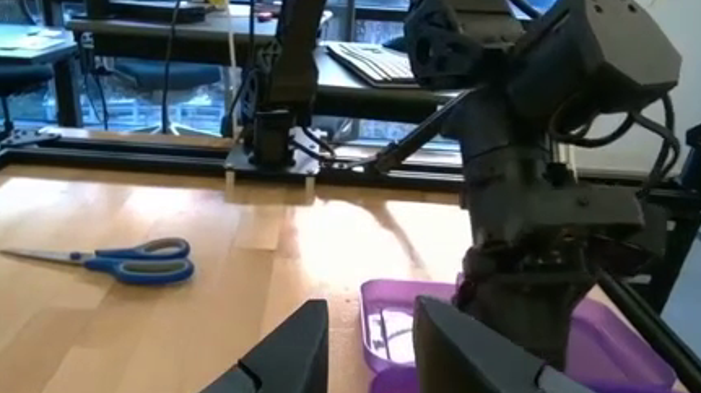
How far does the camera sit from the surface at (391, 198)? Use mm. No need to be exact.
718 millimetres.
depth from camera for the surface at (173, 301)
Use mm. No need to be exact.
450 millimetres.
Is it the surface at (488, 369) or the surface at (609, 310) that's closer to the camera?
The surface at (488, 369).
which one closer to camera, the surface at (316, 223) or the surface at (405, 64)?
The surface at (316, 223).
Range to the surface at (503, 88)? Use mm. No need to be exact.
346 millimetres.
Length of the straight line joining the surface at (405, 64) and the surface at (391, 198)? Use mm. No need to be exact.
524 millimetres.
